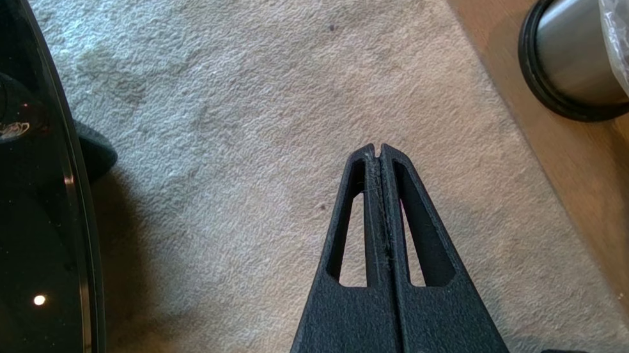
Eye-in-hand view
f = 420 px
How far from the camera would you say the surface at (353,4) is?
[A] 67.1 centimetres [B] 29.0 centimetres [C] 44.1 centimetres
A
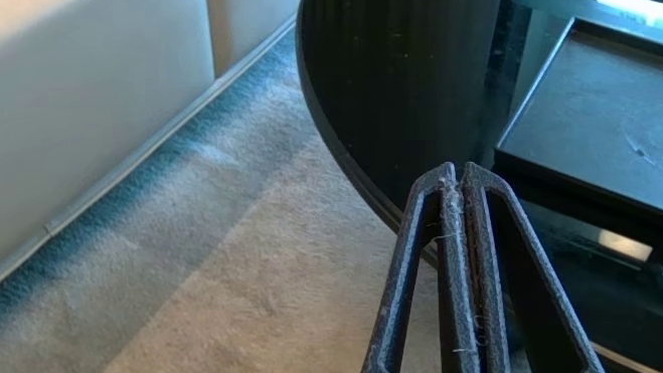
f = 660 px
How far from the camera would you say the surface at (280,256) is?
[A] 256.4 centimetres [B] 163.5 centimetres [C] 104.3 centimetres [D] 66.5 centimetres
C
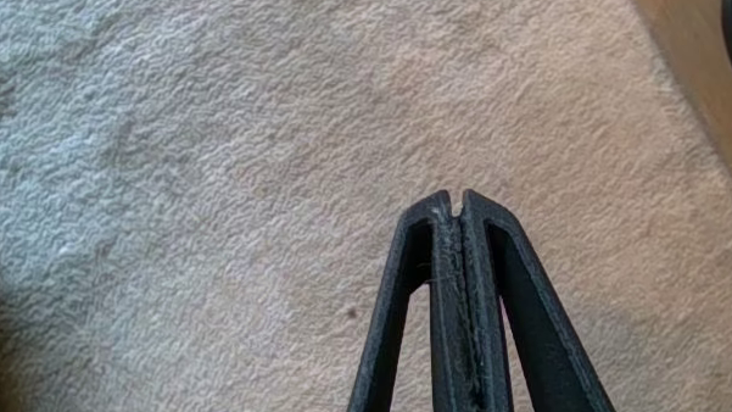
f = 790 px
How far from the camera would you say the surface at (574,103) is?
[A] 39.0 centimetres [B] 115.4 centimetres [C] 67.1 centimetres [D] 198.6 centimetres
C
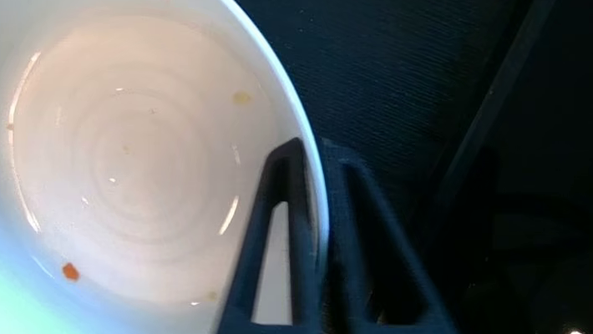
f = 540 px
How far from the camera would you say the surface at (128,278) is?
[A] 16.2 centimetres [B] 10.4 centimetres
A
